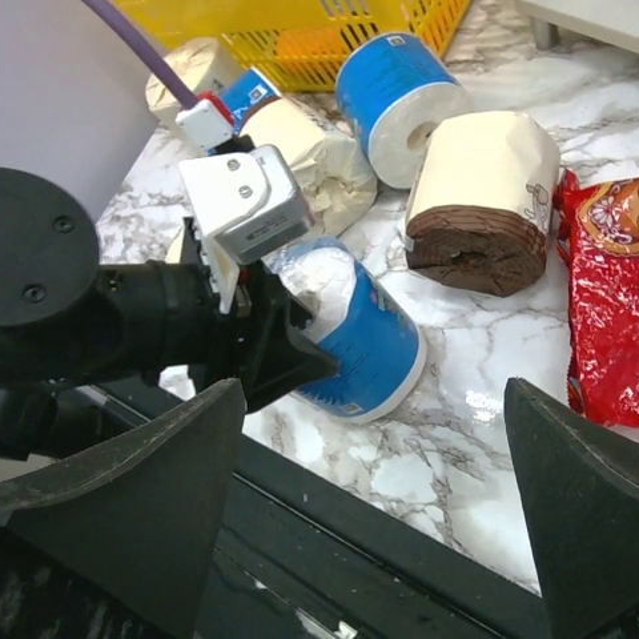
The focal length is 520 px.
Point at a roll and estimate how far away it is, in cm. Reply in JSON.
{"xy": [478, 209], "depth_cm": 36.8}
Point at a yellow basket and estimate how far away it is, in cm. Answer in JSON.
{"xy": [298, 40], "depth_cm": 58.1}
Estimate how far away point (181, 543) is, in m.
0.10
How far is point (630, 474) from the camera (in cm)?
8.0
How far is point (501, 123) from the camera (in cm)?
39.5
